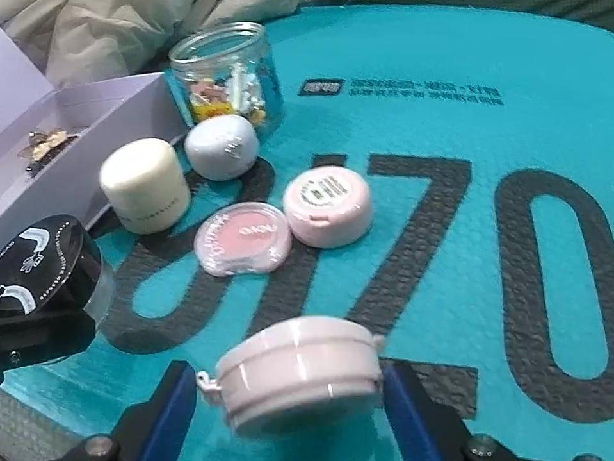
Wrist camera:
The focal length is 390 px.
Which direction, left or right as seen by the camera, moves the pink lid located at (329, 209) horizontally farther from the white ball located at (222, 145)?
right
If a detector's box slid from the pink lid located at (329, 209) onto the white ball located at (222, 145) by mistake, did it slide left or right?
left
